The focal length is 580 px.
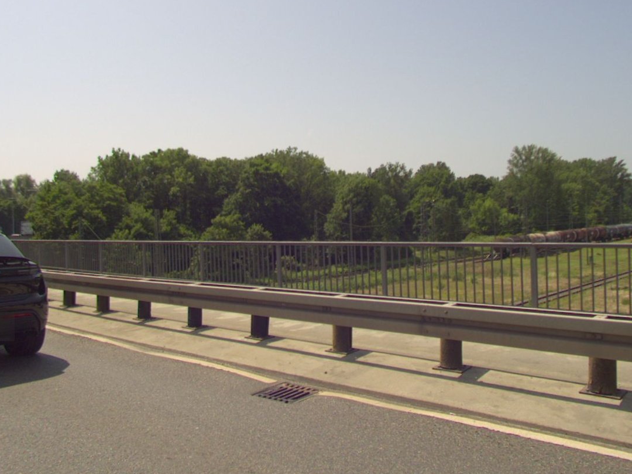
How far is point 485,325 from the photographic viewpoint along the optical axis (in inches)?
2077

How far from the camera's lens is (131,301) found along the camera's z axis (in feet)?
28.4

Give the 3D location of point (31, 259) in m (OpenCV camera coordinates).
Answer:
(-2.71, 0.21, 5.41)

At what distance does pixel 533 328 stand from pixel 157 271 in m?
42.5

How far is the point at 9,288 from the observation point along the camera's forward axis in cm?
528

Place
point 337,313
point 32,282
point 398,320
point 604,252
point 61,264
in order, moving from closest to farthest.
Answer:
point 32,282 → point 61,264 → point 604,252 → point 398,320 → point 337,313

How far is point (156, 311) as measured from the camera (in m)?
10.00

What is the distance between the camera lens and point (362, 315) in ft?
192

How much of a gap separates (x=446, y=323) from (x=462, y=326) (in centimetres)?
140

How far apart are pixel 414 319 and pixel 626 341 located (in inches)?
701

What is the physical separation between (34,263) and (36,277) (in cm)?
14

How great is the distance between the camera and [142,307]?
9.02 meters

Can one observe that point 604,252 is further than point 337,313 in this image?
No

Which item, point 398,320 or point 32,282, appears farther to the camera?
point 398,320

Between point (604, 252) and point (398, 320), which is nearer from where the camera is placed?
point (604, 252)

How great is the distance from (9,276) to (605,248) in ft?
21.9

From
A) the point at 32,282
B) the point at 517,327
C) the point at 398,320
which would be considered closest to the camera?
the point at 32,282

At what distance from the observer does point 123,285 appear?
877 centimetres

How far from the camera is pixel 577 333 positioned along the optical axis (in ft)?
157

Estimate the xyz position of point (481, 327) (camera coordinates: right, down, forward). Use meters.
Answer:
(14.31, 7.64, 51.88)

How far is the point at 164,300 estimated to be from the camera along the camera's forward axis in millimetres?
8140

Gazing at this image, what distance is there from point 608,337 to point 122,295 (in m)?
45.3

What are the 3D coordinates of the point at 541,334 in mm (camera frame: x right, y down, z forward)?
(17429, 7373, 46701)
